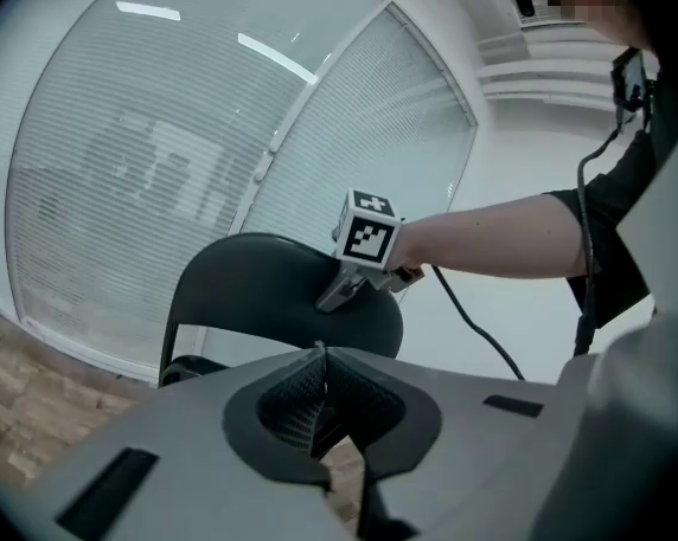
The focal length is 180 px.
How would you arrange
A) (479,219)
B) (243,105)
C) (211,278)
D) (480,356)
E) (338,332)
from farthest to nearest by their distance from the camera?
1. (480,356)
2. (243,105)
3. (338,332)
4. (211,278)
5. (479,219)

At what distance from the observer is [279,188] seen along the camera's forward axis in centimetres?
59.4

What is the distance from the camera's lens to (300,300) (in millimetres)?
305

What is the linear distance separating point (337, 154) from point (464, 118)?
3.553ft

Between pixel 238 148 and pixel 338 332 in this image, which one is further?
pixel 238 148

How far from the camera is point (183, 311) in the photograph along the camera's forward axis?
26.3 cm

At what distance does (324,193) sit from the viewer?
678mm

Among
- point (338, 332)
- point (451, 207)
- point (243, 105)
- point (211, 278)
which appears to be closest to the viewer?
point (211, 278)

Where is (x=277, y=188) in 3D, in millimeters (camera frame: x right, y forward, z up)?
(-220, 591, 299)

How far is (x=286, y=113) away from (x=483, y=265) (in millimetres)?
735

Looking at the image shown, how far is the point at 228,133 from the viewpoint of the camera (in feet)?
1.453

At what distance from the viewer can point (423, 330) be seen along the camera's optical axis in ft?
3.421

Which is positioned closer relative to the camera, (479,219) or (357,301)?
(479,219)

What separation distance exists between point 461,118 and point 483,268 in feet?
4.554

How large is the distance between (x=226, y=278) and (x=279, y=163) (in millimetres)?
494

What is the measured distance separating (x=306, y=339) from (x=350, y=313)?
0.098 m

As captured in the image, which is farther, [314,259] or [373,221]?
[314,259]

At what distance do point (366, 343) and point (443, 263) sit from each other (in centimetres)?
21.2

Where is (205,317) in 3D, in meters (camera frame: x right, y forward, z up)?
(-0.243, 0.274, -0.090)

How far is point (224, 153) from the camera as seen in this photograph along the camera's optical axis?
0.467 metres

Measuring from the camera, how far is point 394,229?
0.205m

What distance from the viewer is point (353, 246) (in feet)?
0.702

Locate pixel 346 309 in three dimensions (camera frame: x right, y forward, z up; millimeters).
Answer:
(14, 321, -71)
